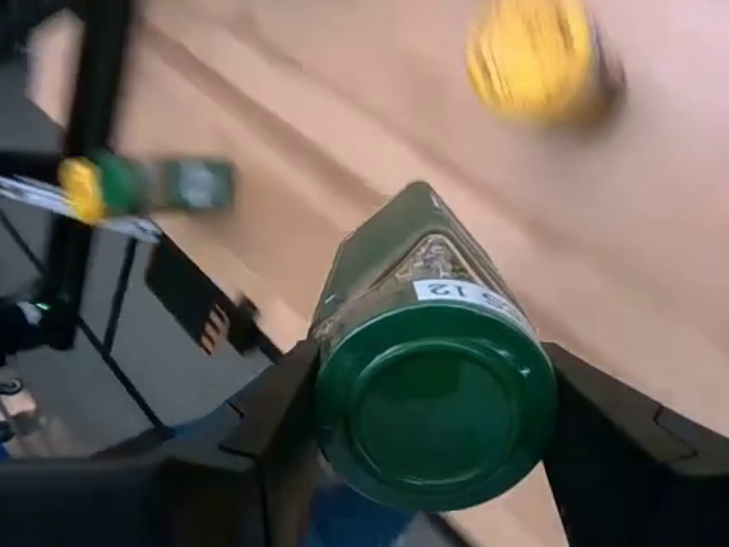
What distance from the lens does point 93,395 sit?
2.666 metres

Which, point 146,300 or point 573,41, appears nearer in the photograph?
point 573,41

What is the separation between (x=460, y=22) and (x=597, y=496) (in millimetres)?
310

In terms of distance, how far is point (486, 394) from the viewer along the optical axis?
0.084m

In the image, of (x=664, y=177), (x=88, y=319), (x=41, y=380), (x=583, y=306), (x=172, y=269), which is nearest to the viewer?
(x=664, y=177)

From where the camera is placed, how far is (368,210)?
37.7 cm

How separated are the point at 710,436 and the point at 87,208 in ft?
1.467

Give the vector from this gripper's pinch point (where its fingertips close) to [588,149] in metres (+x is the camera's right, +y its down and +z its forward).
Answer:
(0.116, -0.091, 0.172)

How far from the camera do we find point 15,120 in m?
2.496

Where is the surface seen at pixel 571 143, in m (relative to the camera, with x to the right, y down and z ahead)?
(0.123, -0.077, 0.286)

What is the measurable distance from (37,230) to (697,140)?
3141mm

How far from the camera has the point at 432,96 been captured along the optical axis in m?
0.332

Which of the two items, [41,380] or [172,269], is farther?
[41,380]

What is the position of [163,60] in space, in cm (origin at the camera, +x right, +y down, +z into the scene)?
(-19.9, -21.1, 49.1)

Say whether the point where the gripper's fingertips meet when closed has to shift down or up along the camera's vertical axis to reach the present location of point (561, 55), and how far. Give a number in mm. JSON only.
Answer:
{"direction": "up", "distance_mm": 103}

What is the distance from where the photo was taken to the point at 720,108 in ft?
0.792

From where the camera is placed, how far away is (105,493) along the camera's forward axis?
3.6cm

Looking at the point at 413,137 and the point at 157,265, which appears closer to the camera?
the point at 413,137

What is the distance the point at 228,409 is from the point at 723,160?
278mm

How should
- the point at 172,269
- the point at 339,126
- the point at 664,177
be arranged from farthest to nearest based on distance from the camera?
the point at 172,269, the point at 339,126, the point at 664,177

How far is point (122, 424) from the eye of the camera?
2.531 metres

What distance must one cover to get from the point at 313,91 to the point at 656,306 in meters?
0.287

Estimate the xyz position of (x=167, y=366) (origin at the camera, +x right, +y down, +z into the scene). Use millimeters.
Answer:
(-864, 411, 2184)

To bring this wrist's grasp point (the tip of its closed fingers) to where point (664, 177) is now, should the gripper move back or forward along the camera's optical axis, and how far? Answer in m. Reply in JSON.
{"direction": "forward", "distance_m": 0.152}

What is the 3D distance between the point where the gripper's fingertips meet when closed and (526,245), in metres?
0.225

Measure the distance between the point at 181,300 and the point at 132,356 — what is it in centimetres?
57.6

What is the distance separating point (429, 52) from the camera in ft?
1.077
